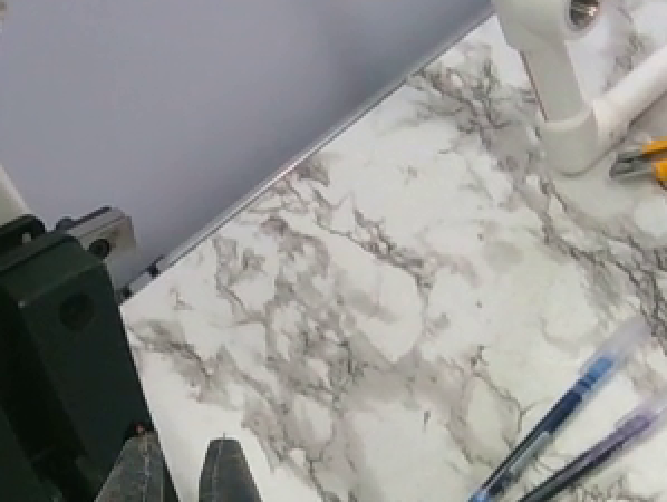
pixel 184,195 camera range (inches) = 29.2
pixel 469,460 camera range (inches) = 19.7
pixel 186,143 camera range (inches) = 28.2
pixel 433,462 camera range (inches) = 20.0
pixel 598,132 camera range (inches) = 22.8
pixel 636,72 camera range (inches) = 23.6
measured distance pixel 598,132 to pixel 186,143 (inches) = 12.5
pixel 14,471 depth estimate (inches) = 6.5
